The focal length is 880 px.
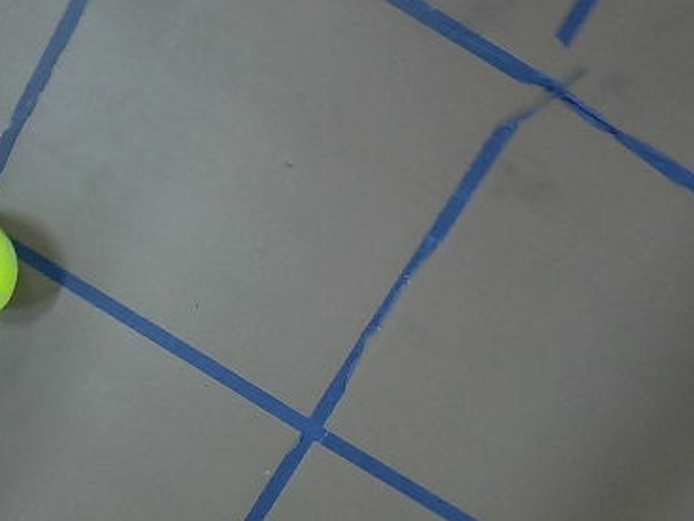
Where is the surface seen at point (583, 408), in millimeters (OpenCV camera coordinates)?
(136, 85, 504)

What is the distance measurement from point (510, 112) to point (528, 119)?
0.036 ft

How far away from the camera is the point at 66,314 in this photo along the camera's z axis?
526 mm

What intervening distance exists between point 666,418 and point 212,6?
0.346 metres

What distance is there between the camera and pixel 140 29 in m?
0.500

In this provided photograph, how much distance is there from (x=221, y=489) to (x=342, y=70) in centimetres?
26.0

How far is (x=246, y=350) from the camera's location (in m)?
0.519

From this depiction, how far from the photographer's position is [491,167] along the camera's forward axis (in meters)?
0.492

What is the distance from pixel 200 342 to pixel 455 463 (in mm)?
168

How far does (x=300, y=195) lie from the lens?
504 mm

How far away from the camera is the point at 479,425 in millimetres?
511

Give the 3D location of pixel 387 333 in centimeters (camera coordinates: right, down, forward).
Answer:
(2.4, 4.2, 50.9)

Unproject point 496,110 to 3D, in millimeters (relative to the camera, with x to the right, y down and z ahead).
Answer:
(82, -82, 487)

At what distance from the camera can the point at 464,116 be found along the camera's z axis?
489mm

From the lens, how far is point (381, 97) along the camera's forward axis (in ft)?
1.616

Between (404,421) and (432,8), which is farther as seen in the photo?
(404,421)

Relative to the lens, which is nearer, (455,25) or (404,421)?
(455,25)

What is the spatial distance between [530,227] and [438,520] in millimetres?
182

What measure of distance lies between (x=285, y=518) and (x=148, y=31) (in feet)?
0.980

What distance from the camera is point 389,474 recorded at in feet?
1.705
